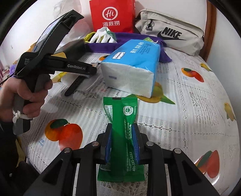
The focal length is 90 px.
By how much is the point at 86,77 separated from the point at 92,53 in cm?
16.2

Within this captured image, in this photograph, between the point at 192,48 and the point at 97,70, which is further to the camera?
the point at 192,48

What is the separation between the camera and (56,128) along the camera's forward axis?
12.4cm

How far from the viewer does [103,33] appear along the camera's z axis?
29.6 cm

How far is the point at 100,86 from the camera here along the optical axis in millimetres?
180

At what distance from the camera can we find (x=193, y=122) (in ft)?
0.40

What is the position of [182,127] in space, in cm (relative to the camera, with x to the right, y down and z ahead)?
(9.3, 3.9, 12.0)

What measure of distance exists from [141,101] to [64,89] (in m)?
0.17

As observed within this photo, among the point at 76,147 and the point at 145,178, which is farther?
the point at 76,147

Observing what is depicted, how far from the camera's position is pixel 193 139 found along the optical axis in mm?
105

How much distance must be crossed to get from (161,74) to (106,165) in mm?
211

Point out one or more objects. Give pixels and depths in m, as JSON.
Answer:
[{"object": "green packet", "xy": [123, 119], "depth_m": 0.126}]

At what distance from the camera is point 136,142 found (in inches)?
3.20

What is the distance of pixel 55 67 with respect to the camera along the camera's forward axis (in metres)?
0.09

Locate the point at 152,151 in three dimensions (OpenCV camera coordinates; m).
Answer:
(0.024, 0.039, 0.065)

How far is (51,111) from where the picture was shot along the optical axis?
5.67 inches

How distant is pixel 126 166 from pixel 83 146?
6.5 cm

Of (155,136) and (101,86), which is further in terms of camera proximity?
(101,86)
